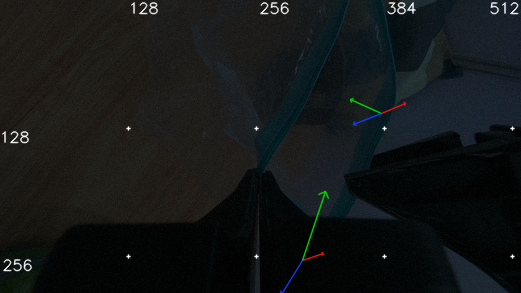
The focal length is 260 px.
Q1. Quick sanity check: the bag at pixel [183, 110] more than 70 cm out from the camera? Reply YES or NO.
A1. NO

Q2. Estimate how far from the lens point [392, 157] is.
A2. 20.1 cm

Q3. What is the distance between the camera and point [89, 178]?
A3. 31.7 cm

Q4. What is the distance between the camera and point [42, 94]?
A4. 25.0 cm

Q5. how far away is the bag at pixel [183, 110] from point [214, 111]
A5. 5.9 cm

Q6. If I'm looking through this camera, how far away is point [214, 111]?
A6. 42.6 cm

